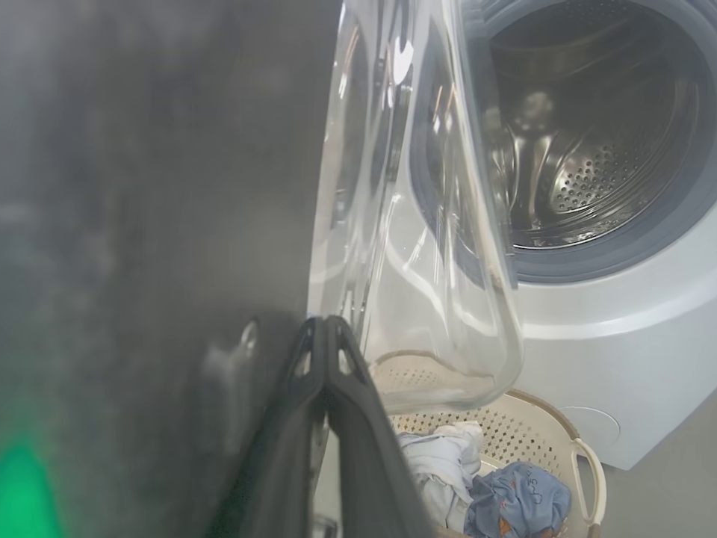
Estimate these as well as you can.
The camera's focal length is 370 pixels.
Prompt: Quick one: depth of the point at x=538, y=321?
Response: Roughly 51.0 cm

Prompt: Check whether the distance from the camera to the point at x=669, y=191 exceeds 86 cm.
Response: Nope

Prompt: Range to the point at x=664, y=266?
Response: Roughly 42.9 cm

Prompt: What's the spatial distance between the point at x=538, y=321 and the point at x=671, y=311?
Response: Roughly 14.0 cm

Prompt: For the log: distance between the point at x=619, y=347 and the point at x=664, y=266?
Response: Roughly 11.3 cm

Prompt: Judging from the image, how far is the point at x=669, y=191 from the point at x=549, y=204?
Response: Roughly 11.3 cm

